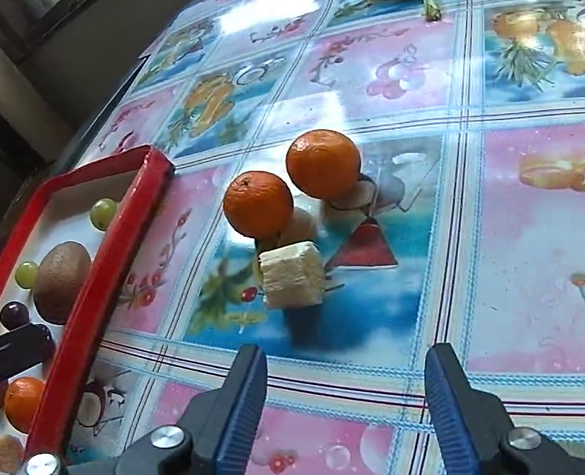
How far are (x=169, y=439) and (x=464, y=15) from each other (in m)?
0.328

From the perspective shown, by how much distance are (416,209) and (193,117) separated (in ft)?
0.830

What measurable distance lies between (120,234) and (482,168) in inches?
8.63

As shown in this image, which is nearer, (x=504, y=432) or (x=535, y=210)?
(x=504, y=432)

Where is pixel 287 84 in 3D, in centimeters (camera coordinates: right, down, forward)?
(-0.6, -12.0, 32.7)

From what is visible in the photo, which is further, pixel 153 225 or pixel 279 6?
pixel 279 6

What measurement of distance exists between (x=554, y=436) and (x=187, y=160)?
303mm

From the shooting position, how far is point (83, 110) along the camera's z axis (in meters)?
1.865

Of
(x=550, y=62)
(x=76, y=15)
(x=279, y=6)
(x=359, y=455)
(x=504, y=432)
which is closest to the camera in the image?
(x=504, y=432)

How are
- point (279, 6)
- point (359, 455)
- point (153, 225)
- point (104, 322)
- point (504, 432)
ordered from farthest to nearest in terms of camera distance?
point (279, 6)
point (153, 225)
point (104, 322)
point (359, 455)
point (504, 432)

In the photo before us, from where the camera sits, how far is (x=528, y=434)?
0.224 feet

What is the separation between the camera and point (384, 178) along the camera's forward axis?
21.9 centimetres

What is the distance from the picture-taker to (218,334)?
212mm

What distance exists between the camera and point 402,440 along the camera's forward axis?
0.141 m

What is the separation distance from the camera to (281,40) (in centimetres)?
39.1

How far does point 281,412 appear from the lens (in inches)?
6.73

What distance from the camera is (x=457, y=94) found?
0.755 feet

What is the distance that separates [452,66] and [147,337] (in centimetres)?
24.6

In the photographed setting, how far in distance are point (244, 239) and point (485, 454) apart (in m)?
0.191

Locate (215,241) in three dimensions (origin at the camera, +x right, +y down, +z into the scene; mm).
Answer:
(-46, 2, 255)

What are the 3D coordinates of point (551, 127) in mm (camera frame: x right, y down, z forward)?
(128, -56, 186)

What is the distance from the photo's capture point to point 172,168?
1.070ft

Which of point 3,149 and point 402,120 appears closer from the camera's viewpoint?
point 402,120
